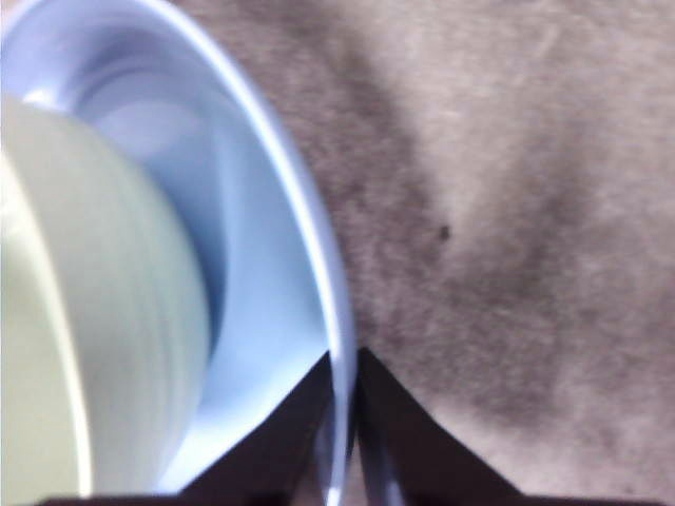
The surface at [401, 419] closer than 0.2 m to the lens? Return a boolean.
true
please estimate depth for the surface at [20, 471]
(in m) Just the number.
0.136
hey which is further back, the surface at [585, 150] or the surface at [249, 420]
surface at [249, 420]
